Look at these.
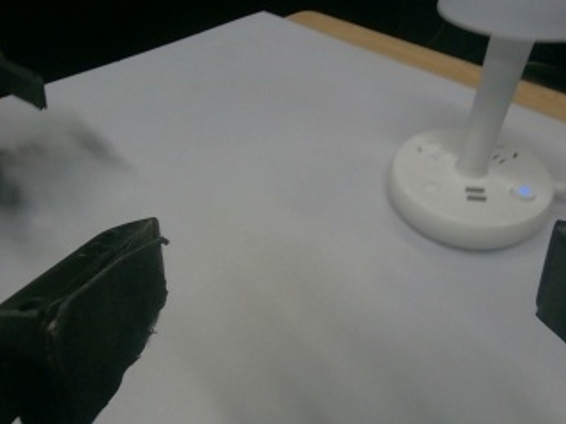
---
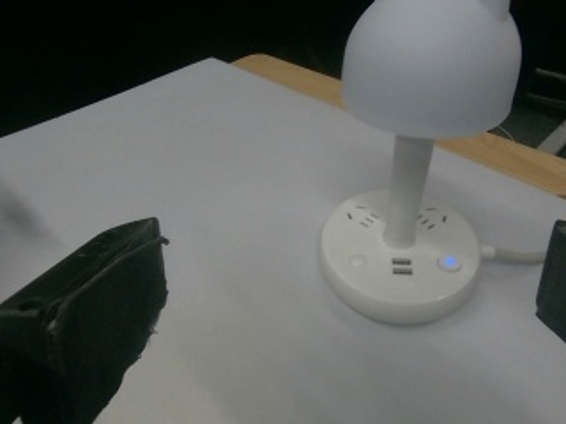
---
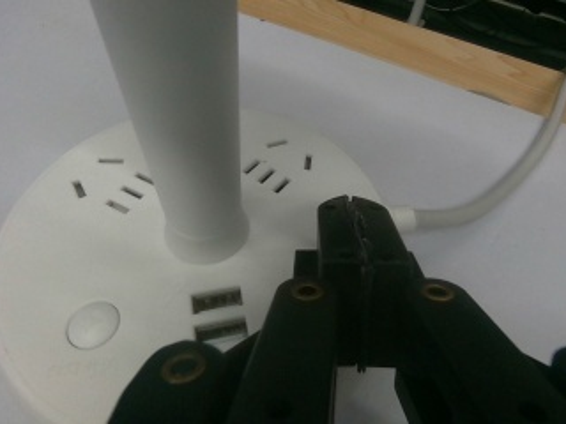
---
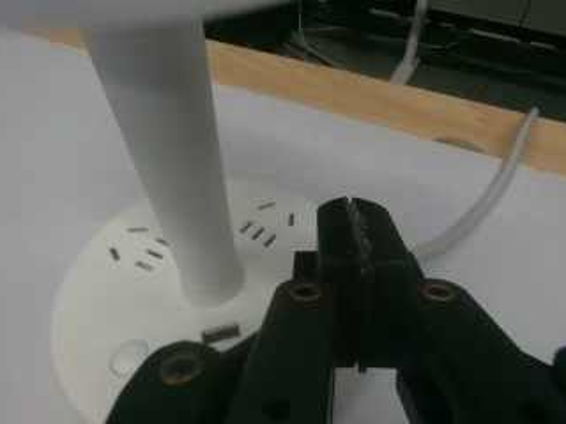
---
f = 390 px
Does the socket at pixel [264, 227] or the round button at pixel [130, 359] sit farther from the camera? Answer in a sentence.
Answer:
The socket is farther.
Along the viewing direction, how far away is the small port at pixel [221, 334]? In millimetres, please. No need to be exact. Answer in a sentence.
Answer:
That's 135 millimetres.
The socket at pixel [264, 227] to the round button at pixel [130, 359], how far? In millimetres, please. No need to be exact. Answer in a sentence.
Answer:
The distance is about 70 millimetres.
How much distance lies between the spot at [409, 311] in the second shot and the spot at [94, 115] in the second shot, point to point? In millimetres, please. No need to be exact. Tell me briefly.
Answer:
roughly 467 millimetres
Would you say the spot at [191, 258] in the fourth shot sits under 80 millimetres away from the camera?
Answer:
nope
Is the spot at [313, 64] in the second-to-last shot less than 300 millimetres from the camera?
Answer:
yep
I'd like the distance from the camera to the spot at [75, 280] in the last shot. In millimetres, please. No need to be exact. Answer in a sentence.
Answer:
The camera is 151 millimetres from the spot at [75, 280] in the last shot.
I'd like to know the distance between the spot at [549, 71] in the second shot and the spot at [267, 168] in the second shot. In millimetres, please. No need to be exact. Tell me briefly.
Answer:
Roughly 2073 millimetres in a straight line.
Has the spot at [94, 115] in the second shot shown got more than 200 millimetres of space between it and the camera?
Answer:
yep
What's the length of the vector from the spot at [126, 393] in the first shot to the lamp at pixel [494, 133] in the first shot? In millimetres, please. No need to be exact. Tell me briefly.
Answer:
274 millimetres or so.
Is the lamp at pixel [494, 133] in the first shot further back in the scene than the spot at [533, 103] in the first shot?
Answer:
nope
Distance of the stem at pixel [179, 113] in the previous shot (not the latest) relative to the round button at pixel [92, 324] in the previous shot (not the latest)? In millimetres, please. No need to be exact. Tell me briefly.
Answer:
Estimated: 60 millimetres.
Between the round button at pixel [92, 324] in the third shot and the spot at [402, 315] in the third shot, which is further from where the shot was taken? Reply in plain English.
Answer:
Looks like the round button at pixel [92, 324] in the third shot.
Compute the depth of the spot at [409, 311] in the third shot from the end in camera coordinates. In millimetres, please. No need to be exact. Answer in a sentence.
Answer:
I'd estimate 242 millimetres.
